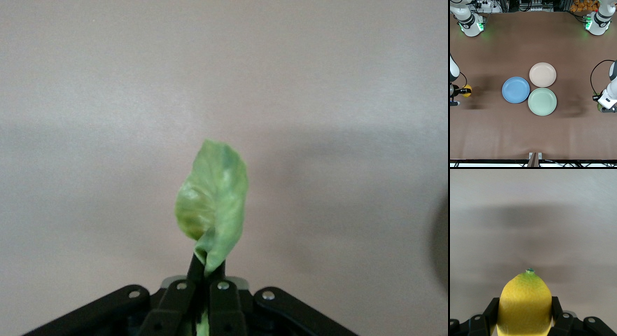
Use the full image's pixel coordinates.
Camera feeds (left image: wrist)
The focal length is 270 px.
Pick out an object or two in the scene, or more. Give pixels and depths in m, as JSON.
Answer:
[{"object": "leaf", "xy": [212, 207], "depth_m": 0.145}]

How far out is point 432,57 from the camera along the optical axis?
0.265 meters

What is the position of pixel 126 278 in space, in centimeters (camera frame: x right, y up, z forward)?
(-11.6, -12.4, 31.2)

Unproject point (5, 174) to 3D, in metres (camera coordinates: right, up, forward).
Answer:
(-0.244, -0.004, 0.298)

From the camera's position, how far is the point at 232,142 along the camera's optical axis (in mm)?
284

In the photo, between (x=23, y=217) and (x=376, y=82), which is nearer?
(x=376, y=82)

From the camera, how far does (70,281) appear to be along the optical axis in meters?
0.315

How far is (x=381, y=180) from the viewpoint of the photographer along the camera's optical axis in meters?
0.285

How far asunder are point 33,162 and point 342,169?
333mm

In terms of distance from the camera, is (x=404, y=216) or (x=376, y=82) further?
(x=404, y=216)

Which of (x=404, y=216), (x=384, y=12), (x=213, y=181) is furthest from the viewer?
(x=404, y=216)

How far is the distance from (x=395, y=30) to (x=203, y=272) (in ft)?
0.943

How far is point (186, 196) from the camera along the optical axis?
151 mm

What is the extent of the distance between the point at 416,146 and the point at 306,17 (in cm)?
17.2

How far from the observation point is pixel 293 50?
268mm

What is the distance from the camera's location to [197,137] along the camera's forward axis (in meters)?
0.284

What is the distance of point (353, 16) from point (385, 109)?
97 mm

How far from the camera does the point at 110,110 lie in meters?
0.283
